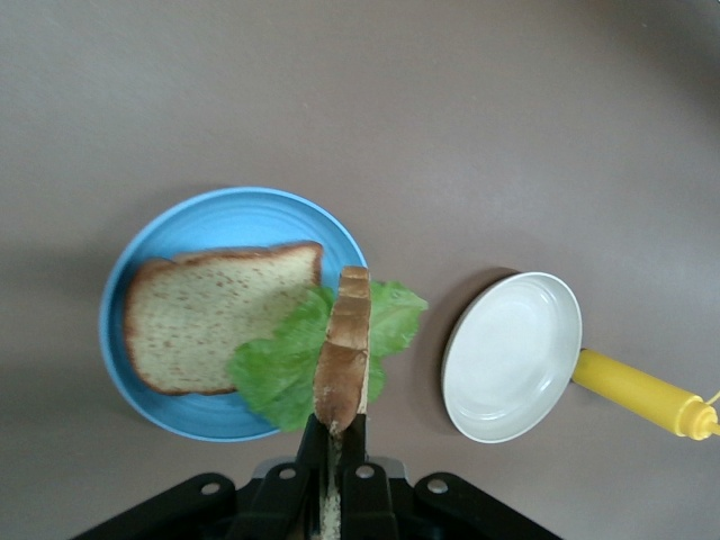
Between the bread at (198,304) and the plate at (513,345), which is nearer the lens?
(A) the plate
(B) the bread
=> B
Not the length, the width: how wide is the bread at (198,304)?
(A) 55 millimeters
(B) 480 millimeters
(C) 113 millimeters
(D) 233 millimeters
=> C
